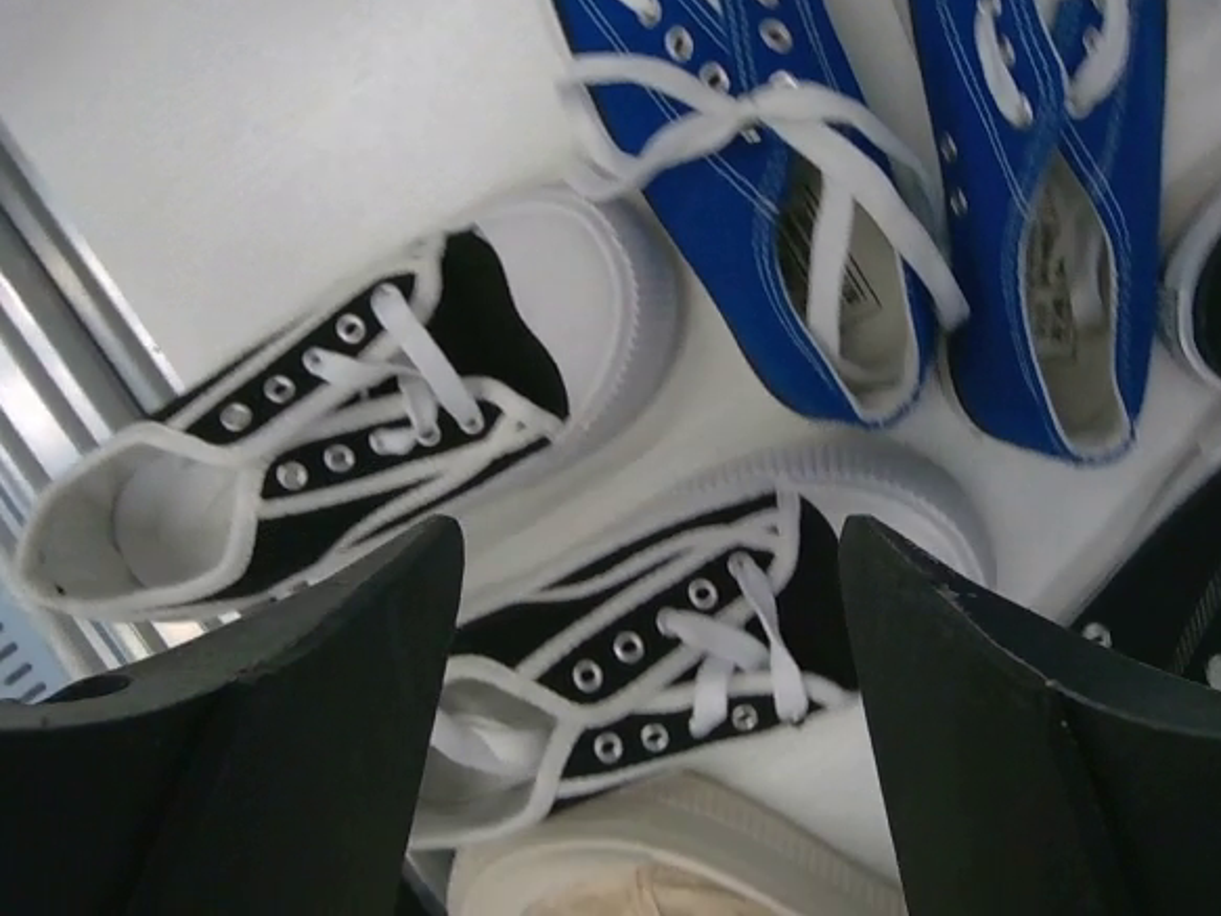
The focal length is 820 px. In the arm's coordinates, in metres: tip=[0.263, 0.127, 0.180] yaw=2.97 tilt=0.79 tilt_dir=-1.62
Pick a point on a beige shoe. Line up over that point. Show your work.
Beige shoe: at (677, 843)
Spot straight below the gripper: (708, 432)
Gap right in the image: about -0.008 m
Gap up in the image: about -0.148 m
Image right, in the arm's axes = (cos(yaw), sin(yaw)) = (cos(2.97), sin(2.97)) = (-0.985, 0.171)
Image up, in the arm's axes = (-sin(yaw), cos(yaw)) = (-0.171, -0.985)
Move = gap right * image right + gap up * image up = -0.008 * (-0.985, 0.171) + (-0.148) * (-0.171, -0.985) = (0.033, 0.144) m
New position = tip + move = (0.263, 0.127) + (0.033, 0.144) = (0.296, 0.271) m
Distance to move = sqrt(0.033^2 + 0.144^2) = 0.148 m
Already lined up (within 0.02 m)? 0.148 >= 0.02, so no
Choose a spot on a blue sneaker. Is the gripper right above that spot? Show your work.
Blue sneaker: at (708, 89)
Spot straight below the gripper: (708, 432)
Gap right in the image: about 0.004 m
Gap up in the image: about 0.108 m
Image right, in the arm's axes = (cos(yaw), sin(yaw)) = (cos(2.97), sin(2.97)) = (-0.985, 0.171)
Image up, in the arm's axes = (-sin(yaw), cos(yaw)) = (-0.171, -0.985)
Move = gap right * image right + gap up * image up = 0.004 * (-0.985, 0.171) + 0.108 * (-0.171, -0.985) = (-0.022, -0.106) m
New position = tip + move = (0.263, 0.127) + (-0.022, -0.106) = (0.241, 0.021) m
Distance to move = sqrt((-0.022)^2 + (-0.106)^2) = 0.108 m
Lined up (within 0.02 m)? 0.108 >= 0.02, so no
